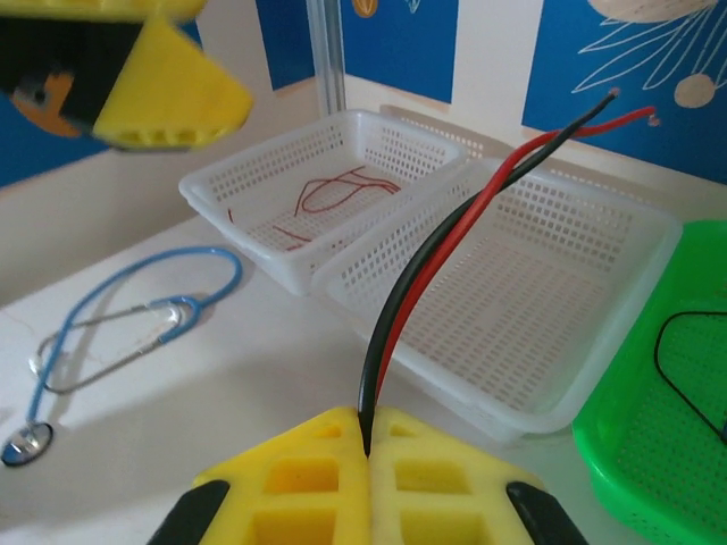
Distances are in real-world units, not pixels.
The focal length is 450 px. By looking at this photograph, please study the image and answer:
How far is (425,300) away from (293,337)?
16.6 cm

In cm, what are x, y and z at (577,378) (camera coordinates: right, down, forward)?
(16.9, 8.3, 34.7)

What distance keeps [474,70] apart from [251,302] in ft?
1.501

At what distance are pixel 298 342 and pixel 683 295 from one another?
17.82 inches

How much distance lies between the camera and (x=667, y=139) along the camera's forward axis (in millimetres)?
508

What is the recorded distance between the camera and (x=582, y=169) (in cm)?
60.1

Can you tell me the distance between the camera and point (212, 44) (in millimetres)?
689

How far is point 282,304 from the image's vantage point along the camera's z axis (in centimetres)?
57.0

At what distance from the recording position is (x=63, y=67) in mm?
162

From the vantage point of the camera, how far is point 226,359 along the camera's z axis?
50.9 cm

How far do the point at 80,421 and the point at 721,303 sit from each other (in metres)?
0.719

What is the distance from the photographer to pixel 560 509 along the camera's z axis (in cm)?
5.8

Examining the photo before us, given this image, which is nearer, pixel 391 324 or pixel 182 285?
pixel 391 324

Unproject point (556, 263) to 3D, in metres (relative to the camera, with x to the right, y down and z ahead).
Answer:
(0.256, -0.011, 0.584)

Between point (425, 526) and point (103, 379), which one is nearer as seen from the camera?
point (425, 526)

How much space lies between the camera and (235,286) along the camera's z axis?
601 millimetres

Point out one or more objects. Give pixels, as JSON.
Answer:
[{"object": "thin red wire", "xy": [341, 184]}]

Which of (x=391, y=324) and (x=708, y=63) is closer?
(x=391, y=324)
